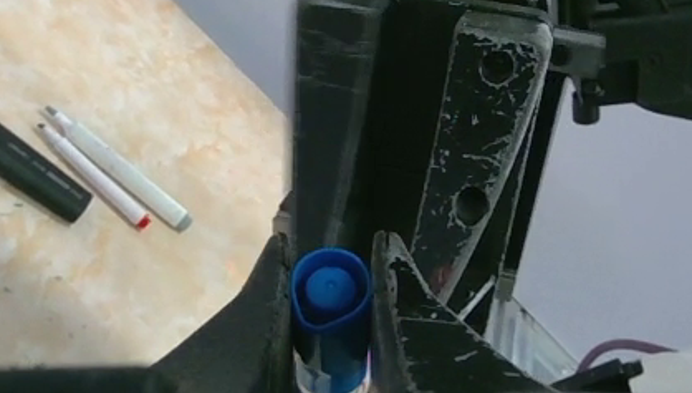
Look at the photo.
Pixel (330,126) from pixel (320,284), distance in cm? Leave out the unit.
6.1
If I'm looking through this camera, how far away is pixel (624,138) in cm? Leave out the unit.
65.1
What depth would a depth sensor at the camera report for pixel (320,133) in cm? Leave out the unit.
17.8
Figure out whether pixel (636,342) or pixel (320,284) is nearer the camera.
pixel (320,284)
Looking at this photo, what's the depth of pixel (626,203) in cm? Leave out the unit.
67.5
